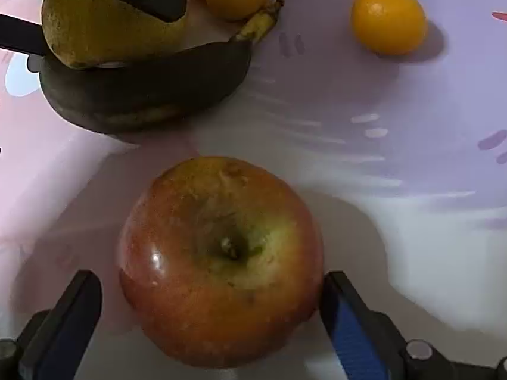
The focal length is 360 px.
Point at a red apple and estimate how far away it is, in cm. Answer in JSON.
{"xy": [221, 259], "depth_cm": 9.1}
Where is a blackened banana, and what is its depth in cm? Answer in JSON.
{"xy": [143, 90], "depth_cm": 15.2}
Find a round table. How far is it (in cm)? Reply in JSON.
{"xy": [506, 305], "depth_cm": 10.0}
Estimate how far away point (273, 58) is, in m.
0.168
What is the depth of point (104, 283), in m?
0.158
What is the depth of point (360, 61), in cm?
15.3
